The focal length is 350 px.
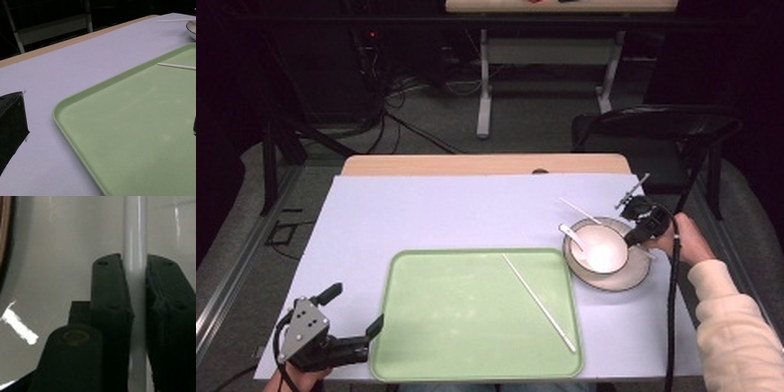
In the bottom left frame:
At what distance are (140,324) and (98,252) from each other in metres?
0.04

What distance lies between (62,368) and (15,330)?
0.07 m

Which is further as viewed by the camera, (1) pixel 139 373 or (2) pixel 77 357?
(1) pixel 139 373

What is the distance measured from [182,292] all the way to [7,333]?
0.07 meters

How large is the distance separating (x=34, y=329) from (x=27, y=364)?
1.3 cm

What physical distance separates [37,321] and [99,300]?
5.3cm

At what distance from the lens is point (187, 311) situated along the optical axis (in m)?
0.07

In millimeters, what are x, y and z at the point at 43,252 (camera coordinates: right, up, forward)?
(-19, 15, 122)

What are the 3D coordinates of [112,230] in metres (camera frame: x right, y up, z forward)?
(0.005, 0.023, 0.121)

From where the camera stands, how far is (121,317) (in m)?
0.08

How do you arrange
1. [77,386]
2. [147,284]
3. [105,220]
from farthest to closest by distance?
[105,220]
[147,284]
[77,386]

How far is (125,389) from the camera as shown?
0.272 ft

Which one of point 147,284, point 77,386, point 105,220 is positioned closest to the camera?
point 77,386

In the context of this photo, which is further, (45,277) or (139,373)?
(45,277)

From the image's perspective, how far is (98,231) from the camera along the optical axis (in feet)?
0.40

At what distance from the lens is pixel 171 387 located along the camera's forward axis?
0.08 m

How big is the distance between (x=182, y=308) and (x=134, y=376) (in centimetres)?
2.8

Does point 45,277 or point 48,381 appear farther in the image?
point 45,277

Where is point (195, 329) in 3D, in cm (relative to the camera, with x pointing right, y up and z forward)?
(2.1, -0.7, 7.5)

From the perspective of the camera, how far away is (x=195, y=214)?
0.11m

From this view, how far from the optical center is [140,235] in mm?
90

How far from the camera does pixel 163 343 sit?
3.00 inches

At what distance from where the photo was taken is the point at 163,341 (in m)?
0.08
